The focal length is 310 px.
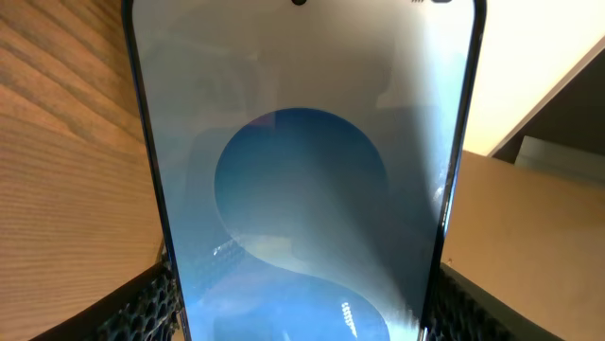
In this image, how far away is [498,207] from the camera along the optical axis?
76.4 cm

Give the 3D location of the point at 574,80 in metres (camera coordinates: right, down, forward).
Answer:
(0.457, -0.154, 0.515)

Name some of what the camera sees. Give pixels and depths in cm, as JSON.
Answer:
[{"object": "similar tan board", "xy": [530, 218], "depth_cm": 73.5}]

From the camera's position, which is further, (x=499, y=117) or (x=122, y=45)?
(x=499, y=117)

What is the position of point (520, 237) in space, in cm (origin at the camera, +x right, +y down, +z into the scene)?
(51.7, 15.9, 73.0)

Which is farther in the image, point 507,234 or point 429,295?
point 507,234

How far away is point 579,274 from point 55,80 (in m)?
0.948

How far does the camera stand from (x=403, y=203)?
0.079m

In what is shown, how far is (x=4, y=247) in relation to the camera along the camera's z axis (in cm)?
20.2

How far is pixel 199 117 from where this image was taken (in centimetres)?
7.4

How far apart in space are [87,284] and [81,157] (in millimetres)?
123

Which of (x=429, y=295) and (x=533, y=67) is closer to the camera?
(x=429, y=295)

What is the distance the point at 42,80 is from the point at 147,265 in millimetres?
217

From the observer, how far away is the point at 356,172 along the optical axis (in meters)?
0.077

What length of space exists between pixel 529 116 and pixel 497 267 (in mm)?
356

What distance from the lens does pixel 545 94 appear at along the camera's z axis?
20.47 inches

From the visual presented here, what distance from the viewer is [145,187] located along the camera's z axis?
0.290 m

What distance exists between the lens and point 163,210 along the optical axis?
0.269ft
